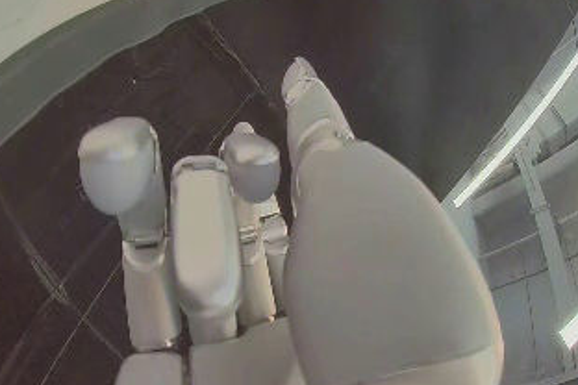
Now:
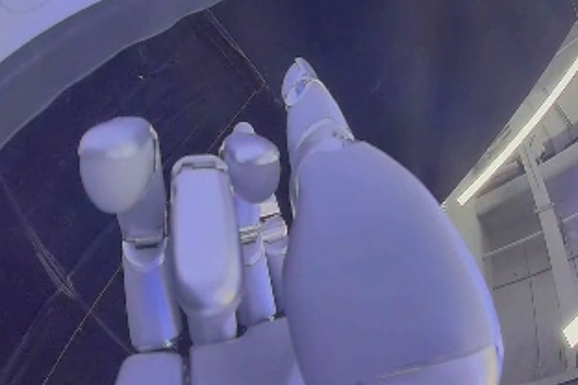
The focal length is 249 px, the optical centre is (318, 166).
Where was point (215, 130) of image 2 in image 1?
[211, 133]
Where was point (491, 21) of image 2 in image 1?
[487, 22]
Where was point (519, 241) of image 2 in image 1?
[516, 242]
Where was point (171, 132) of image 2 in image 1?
[166, 135]
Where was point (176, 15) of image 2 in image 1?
[164, 23]
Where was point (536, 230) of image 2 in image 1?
[532, 231]
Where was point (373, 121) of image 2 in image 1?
[371, 121]
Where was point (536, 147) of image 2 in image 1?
[532, 148]
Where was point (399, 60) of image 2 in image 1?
[393, 62]
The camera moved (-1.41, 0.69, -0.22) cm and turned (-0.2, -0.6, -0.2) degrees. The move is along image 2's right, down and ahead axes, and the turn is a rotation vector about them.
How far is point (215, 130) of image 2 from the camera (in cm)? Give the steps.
Match in image 1: (211, 133)
Lens distortion: too large to triangulate
Depth ≈ 83.3 cm
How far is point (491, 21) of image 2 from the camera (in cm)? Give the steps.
Match in image 1: (487, 22)
Lens distortion: too large to triangulate
Depth ≈ 89.9 cm
